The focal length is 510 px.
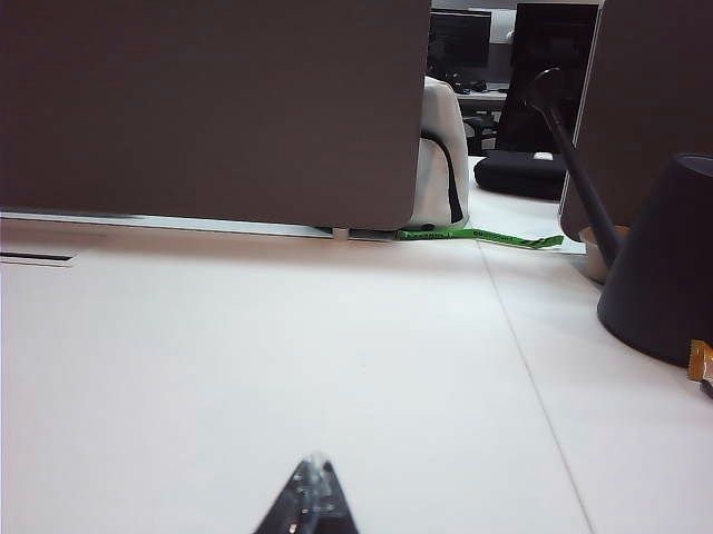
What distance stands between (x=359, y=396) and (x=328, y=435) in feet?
0.164

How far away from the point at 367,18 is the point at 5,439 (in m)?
0.546

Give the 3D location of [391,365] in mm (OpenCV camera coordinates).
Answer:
(25, 88, 443)

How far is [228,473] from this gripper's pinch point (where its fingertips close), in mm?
259

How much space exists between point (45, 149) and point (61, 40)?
14.9 cm

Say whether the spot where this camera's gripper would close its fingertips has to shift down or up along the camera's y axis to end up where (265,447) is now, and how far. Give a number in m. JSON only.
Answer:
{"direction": "down", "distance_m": 0.087}

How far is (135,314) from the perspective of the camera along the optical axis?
50.7 cm

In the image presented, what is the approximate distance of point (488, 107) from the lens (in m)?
3.580

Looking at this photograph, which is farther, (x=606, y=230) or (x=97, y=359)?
(x=606, y=230)

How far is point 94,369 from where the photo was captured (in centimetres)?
42.0

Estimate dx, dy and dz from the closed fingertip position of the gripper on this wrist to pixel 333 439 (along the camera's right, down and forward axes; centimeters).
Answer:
(-1.2, 8.5, 25.9)

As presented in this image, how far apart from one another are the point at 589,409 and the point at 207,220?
1.903 ft

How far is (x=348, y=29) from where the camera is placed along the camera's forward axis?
60.9cm

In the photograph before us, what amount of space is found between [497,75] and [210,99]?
3516 mm

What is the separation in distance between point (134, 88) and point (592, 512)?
26.34 inches

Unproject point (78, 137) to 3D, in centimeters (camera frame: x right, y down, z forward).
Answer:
(-38.2, -17.2, 68.4)

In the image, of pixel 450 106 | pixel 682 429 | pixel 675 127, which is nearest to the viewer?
pixel 682 429

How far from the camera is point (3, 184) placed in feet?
2.359

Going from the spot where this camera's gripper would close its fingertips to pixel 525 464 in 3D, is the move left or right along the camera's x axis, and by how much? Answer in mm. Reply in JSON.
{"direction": "right", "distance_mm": 118}

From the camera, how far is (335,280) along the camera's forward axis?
598 mm

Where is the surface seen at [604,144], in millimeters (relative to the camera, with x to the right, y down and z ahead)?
(308, -155, 649)

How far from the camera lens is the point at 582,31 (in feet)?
8.922

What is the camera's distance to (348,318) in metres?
0.516

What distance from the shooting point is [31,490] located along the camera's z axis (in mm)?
305

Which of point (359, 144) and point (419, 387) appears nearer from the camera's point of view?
point (419, 387)

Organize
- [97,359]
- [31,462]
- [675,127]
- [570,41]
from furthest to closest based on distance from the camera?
[570,41], [675,127], [97,359], [31,462]

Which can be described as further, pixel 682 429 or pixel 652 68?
pixel 652 68
